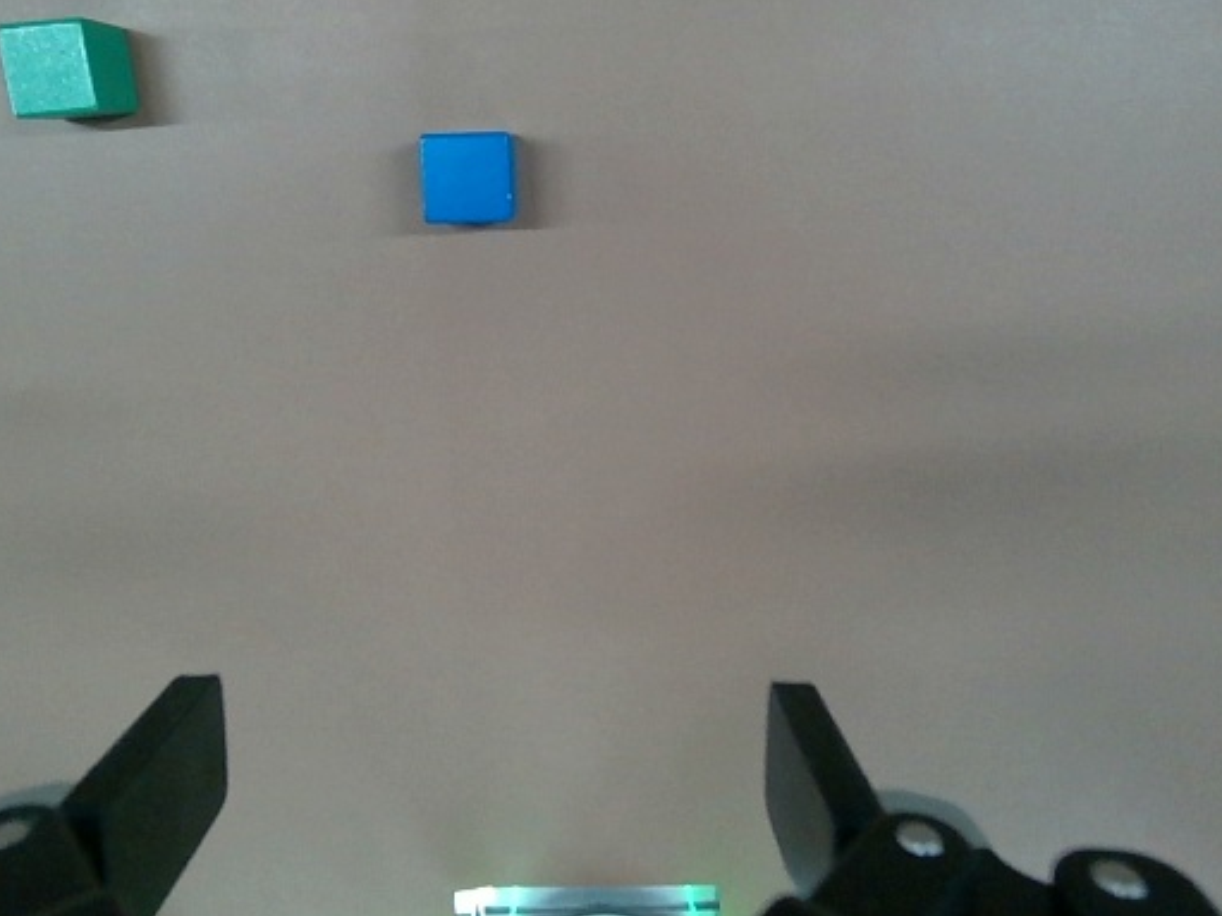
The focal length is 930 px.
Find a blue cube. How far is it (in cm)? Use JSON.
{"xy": [469, 166], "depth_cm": 50.7}
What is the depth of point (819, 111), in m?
0.543
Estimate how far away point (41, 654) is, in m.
0.630
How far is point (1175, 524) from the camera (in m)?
0.596
